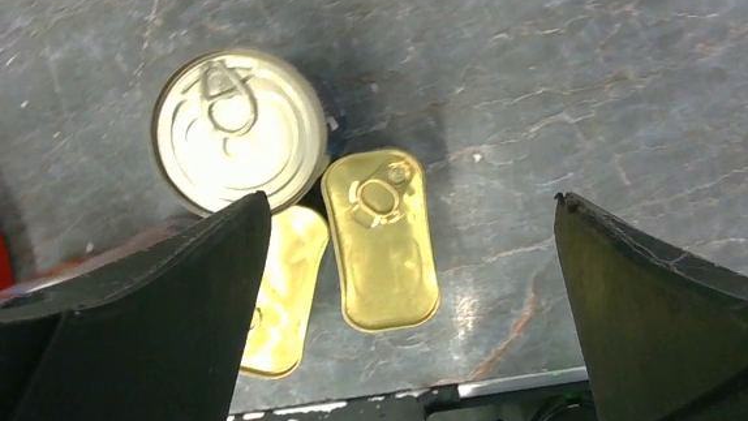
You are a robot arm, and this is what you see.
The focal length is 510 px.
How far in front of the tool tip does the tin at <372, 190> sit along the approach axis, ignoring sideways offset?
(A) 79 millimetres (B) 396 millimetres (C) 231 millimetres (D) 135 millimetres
A

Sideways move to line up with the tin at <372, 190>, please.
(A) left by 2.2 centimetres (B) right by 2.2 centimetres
A

